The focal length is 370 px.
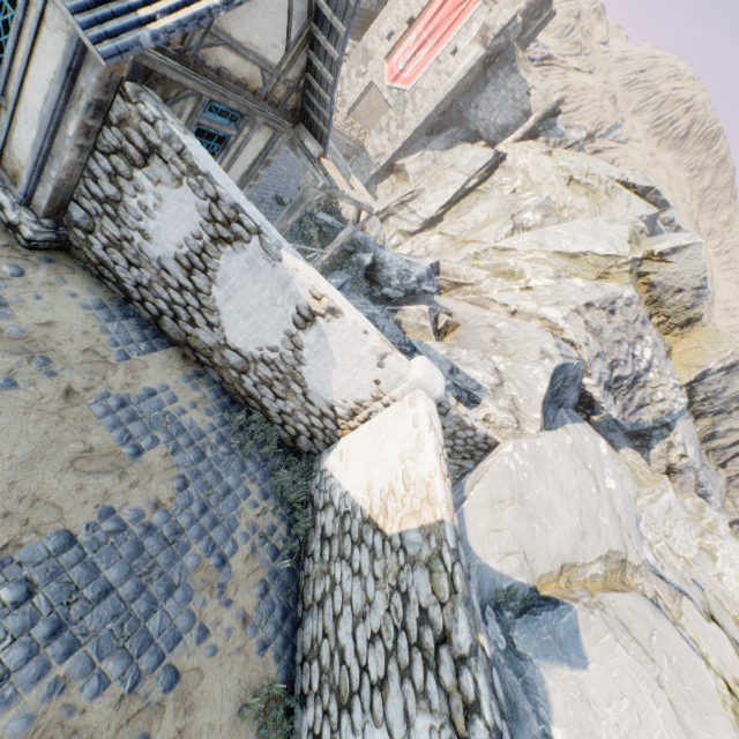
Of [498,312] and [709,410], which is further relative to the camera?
[709,410]

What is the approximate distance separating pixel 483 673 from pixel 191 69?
8654 mm

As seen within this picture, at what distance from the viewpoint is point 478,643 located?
3857 millimetres

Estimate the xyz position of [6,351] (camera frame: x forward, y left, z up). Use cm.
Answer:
(486, 478, 24)

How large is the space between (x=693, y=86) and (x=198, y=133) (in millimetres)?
116861

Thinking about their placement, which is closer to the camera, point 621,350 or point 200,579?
point 200,579

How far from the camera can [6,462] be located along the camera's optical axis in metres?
4.26

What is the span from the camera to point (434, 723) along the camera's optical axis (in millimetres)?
3682

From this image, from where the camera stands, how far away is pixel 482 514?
19.4ft

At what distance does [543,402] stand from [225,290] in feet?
28.1

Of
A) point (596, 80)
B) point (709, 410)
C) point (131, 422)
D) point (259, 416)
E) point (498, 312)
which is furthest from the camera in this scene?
point (596, 80)

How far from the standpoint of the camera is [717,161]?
257ft

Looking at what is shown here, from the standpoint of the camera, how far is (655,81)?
77000 mm

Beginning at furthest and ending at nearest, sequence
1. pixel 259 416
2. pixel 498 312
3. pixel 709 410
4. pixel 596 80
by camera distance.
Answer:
pixel 596 80 → pixel 709 410 → pixel 498 312 → pixel 259 416

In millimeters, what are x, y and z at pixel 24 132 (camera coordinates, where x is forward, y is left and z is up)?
(5297, 4941, 3402)

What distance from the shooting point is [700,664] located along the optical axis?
17.5ft

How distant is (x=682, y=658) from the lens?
211 inches

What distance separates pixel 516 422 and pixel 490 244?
60.3ft

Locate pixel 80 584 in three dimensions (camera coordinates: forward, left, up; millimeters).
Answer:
(4133, 3235, -2409)

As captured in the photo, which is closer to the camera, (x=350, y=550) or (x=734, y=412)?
(x=350, y=550)

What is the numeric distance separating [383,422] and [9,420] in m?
5.01

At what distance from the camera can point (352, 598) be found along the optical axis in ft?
16.8

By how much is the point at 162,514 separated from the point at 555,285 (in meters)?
15.5
